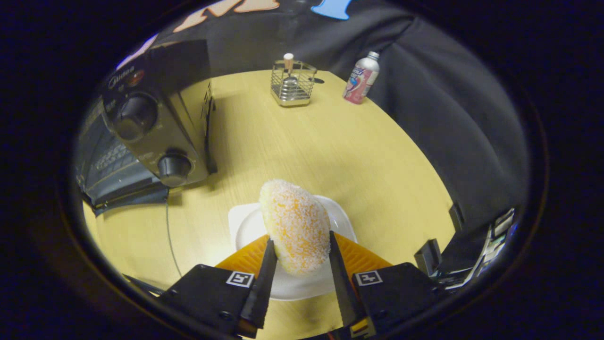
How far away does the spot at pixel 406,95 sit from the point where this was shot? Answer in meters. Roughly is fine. about 0.36 m
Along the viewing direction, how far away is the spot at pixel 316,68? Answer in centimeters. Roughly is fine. about 48 cm
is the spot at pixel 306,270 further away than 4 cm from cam yep
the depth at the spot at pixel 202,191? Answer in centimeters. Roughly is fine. about 17 cm
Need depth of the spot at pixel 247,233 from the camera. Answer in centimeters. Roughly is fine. about 15 cm
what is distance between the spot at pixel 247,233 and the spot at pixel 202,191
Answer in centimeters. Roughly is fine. about 9 cm
